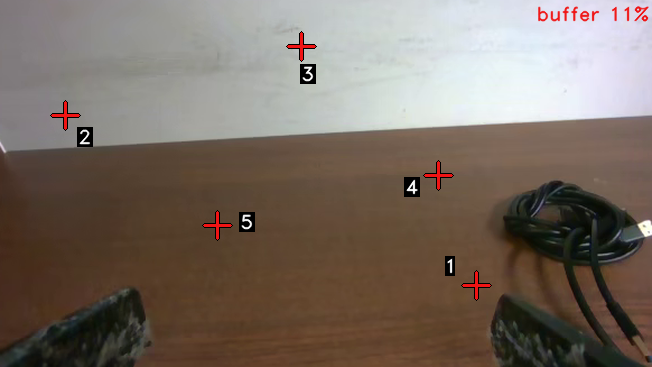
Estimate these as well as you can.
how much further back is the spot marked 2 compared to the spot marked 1 Around 28.5 cm.
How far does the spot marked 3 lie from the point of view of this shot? Around 55.3 cm.
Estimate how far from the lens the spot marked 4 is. Around 48.4 cm.
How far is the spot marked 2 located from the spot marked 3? Around 41.5 cm.
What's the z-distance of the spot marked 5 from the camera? Around 41.6 cm.
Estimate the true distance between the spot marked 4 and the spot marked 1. Around 19.4 cm.
